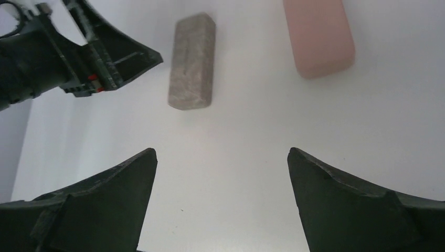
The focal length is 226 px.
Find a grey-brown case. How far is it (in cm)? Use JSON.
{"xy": [191, 63], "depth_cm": 35.9}
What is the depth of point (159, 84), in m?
0.430
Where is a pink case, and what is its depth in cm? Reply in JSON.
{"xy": [317, 34], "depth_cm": 28.1}
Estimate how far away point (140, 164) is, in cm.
12.0
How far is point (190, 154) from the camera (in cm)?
36.2
